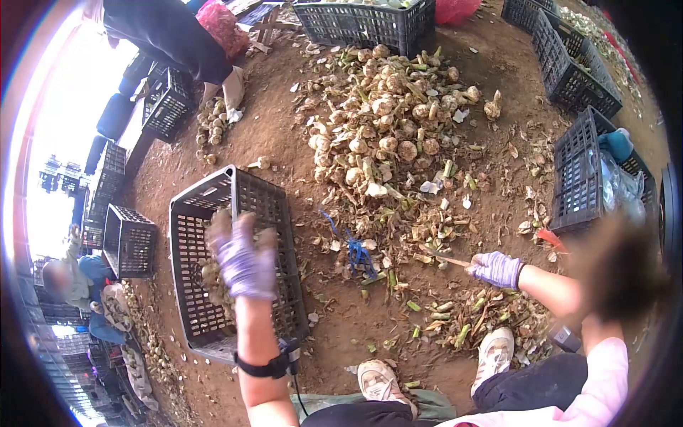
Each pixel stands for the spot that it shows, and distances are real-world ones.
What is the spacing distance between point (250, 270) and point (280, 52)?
3.235ft

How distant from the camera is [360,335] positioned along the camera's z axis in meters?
0.516

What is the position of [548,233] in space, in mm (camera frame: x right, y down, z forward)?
(536, 38, 381)

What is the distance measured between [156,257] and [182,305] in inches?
25.68

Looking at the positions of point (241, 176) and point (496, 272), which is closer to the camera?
point (496, 272)

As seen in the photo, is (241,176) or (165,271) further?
(165,271)

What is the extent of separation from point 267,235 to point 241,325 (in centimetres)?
15.0

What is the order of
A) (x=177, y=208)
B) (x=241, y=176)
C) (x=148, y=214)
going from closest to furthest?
(x=241, y=176) < (x=177, y=208) < (x=148, y=214)

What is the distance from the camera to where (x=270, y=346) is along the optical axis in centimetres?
27.1

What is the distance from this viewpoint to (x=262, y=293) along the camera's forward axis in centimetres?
27.8

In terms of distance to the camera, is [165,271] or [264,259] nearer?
[264,259]

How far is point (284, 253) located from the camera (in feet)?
1.883

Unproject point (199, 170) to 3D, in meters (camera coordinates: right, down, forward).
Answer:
(-0.633, -0.214, 0.792)

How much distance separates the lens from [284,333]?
1.514 ft

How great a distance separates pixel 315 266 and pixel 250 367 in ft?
1.169

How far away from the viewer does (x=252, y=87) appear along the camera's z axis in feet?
2.511

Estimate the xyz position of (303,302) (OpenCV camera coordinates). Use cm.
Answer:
(-11.5, 23.3, 57.4)

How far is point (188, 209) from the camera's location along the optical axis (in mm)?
540

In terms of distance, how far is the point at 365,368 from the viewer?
46.2cm

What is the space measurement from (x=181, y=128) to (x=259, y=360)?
4.100 feet

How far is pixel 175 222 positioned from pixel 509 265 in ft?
2.655

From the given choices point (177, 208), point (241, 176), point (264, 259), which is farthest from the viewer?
point (177, 208)

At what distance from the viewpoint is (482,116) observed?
0.508 metres
